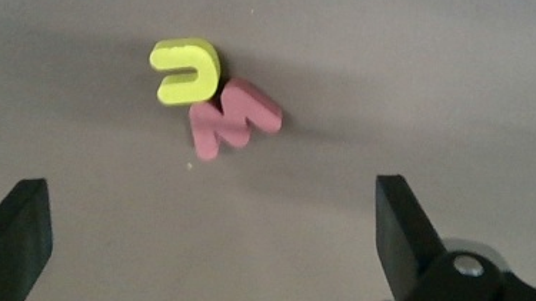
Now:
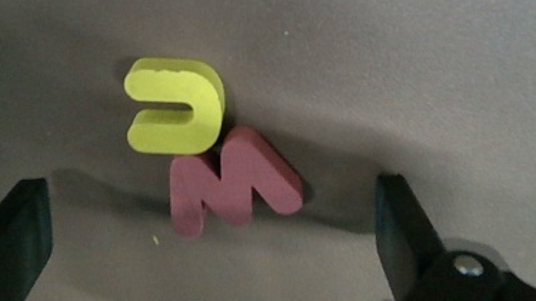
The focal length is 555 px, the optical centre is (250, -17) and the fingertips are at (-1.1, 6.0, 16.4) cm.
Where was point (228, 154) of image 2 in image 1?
[226, 97]
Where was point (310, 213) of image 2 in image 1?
[292, 131]
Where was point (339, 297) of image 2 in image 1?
[325, 192]
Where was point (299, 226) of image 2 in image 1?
[286, 141]
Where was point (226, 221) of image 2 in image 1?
[232, 144]
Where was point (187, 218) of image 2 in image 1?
[206, 145]
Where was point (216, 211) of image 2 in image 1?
[225, 137]
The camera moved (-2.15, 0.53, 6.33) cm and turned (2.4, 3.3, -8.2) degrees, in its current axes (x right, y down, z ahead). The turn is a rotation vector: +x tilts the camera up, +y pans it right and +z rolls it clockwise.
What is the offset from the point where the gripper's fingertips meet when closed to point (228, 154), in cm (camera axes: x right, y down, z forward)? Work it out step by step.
Match in image 1: (226, 97)
Lens distortion: small
Without the rotation = (226, 97) rotated by (-2.4, -3.3, 8.2) degrees = (176, 115)
Shift in x = 176 - 228 = -52 px
Pixels from centre = 176 - 250 = -74 px
Depth = (focal length × move right - pixels from centre × move ahead) / shift = (555 × (-2.15) - (-74) × 6.33) / (-52) = (-1193.25 - (-468.42)) / (-52) = -724.83 / (-52) = 13.9 cm
Right of the camera = (x - centre x) × depth / focal length = (228 - 250) × 13.9 / 555 = -0.6 cm
Down from the camera = (y - centre y) × depth / focal length = (154 - (-17)) × 13.9 / 555 = 4.3 cm
Offset = (right, down, depth) - fingertips = (-0.6, 4.3, 13.9) - (-1.1, 6.0, 16.4) = (0.5, -1.7, -2.5) cm
Between the fingers? no
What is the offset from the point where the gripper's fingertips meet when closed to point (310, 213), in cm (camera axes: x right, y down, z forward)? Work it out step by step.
Match in image 1: (292, 131)
Lens distortion: small
Without the rotation = (292, 131) rotated by (-2.4, -3.3, 8.2) degrees = (237, 158)
Shift in x = 237 - 310 = -73 px
Pixels from centre = 237 - 250 = -13 px
Depth = (focal length × move right - pixels from centre × move ahead) / shift = (555 × (-2.15) - (-13) × 6.33) / (-73) = (-1193.25 - (-82.29)) / (-73) = -1110.96 / (-73) = 15.2 cm
Right of the camera = (x - centre x) × depth / focal length = (310 - 250) × 15.2 / 555 = 1.6 cm
Down from the camera = (y - centre y) × depth / focal length = (213 - (-17)) × 15.2 / 555 = 6.3 cm
Offset = (right, down, depth) - fingertips = (1.6, 6.3, 15.2) - (-1.1, 6.0, 16.4) = (2.7, 0.3, -1.2) cm
Between the fingers? maybe
